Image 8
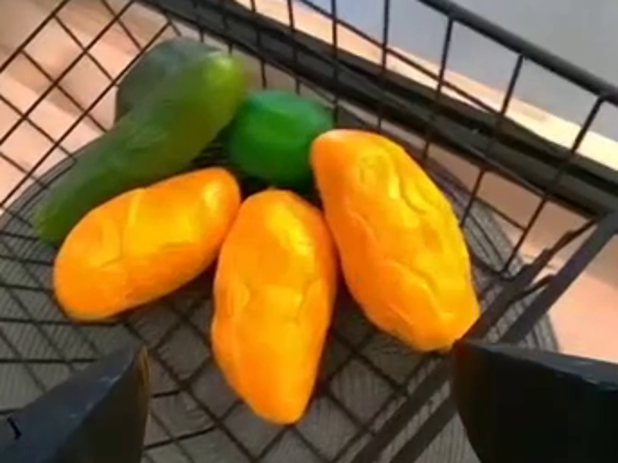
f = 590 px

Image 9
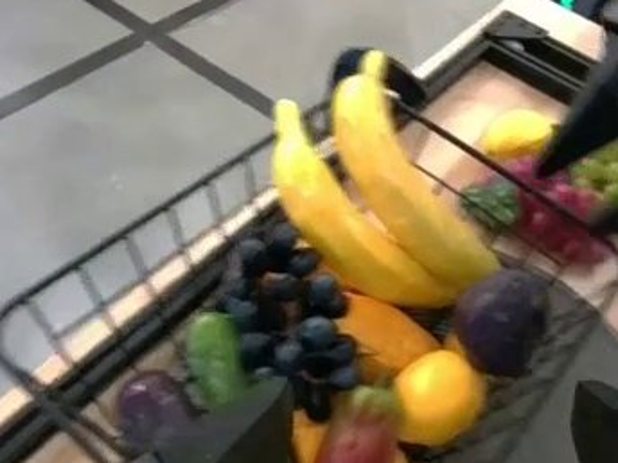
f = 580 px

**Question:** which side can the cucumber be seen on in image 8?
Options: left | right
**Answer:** left

